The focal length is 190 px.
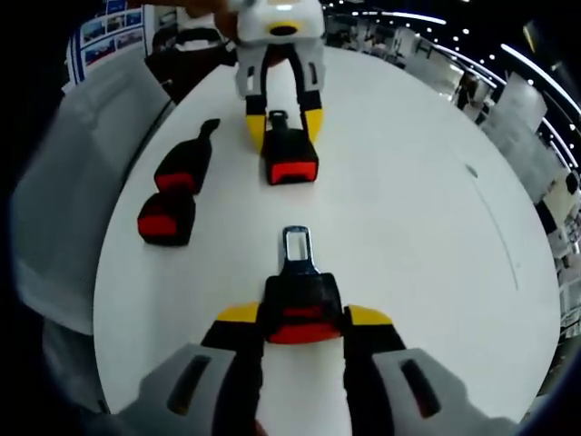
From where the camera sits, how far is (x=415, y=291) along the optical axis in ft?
0.470

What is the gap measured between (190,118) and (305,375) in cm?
38.0

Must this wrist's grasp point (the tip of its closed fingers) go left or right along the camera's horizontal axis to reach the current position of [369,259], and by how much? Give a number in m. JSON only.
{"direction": "right", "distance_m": 0.058}

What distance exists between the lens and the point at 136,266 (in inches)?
5.14

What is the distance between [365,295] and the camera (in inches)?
5.52

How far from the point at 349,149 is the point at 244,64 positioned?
0.548ft

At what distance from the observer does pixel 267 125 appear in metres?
0.248

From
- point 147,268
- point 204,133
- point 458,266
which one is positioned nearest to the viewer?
point 147,268

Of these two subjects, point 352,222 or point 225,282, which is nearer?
point 225,282

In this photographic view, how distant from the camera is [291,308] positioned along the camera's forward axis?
10.7 centimetres

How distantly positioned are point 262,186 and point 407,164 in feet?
0.663

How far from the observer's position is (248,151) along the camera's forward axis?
0.215 m

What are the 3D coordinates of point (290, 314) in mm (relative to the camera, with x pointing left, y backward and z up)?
(4, -105, -55)

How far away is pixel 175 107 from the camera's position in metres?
0.290

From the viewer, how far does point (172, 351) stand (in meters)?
0.100

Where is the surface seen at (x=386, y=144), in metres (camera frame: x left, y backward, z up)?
(-0.135, -0.253, 0.118)

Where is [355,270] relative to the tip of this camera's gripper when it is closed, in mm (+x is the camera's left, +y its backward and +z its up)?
(-44, -26, 22)

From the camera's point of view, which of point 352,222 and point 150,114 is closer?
point 352,222

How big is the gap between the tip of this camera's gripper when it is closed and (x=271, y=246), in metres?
0.058

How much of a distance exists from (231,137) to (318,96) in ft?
0.409

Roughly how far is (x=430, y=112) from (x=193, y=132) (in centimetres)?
63.4

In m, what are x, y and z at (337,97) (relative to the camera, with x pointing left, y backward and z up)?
(-0.083, -0.334, 0.260)

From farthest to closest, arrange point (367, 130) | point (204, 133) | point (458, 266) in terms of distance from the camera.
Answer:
point (367, 130) → point (204, 133) → point (458, 266)

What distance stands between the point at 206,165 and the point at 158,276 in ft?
0.396

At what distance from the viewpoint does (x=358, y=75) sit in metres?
0.485

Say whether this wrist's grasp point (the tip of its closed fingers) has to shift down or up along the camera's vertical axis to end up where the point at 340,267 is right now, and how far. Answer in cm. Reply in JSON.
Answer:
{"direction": "up", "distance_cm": 2.5}

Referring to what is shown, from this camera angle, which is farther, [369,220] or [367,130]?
[367,130]
